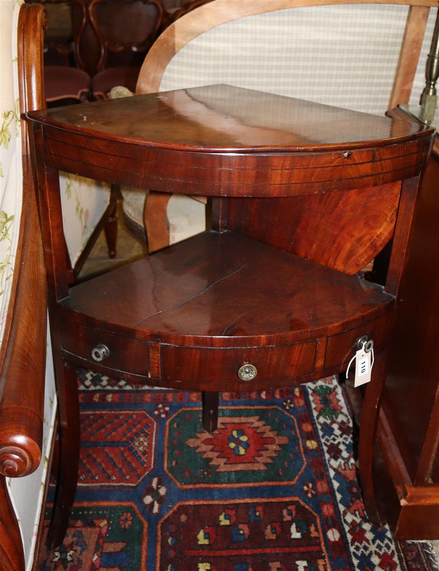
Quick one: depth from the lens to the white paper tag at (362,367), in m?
It's about 1.373 m away.

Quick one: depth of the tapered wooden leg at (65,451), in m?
It's about 1.482 m away.

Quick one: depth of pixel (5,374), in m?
It's about 1.079 m away.

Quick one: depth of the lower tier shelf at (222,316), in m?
It's about 1.327 m away.

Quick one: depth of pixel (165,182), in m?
It's about 1.186 m away.

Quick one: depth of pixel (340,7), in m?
It's about 1.632 m away.

